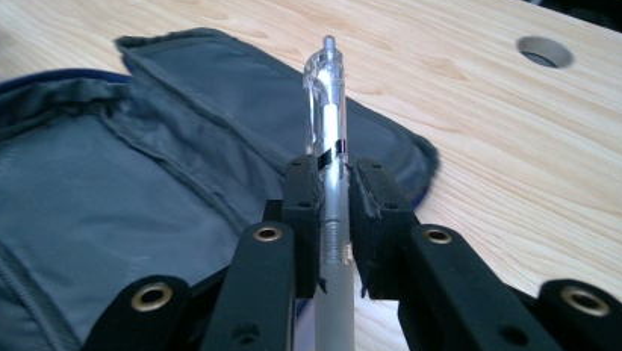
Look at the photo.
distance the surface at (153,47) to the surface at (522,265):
26.9 cm
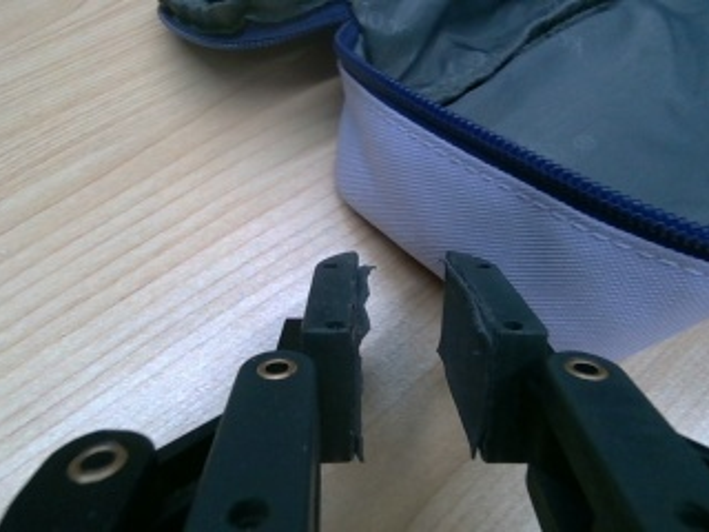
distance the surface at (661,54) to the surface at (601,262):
13.1 cm
